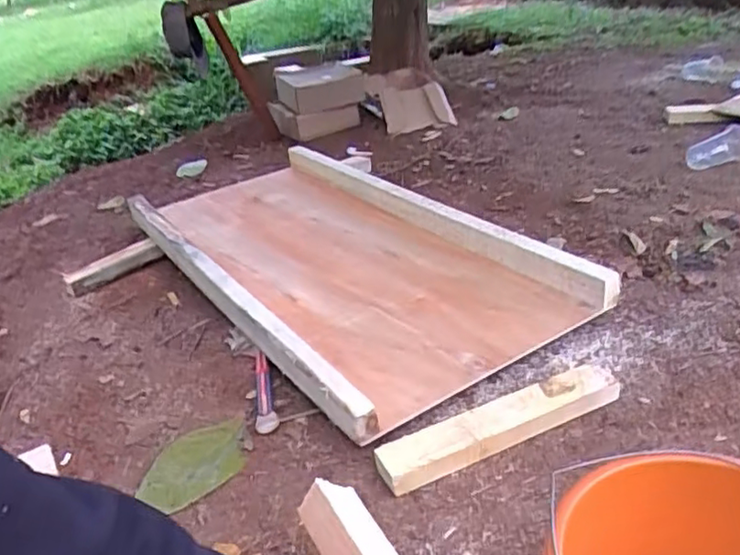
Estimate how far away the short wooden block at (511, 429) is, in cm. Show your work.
Edge pixels: (380, 475), (611, 372)
Real size ≈ 33.8 cm
Size in pixels = √((611 - 380)² + (475 - 372)²) = 253 px
Focal length ≈ 650 px
Distance from the camera = focal length × real size / size in pixels = 650 × 33.8 / 253 = 86.8 cm
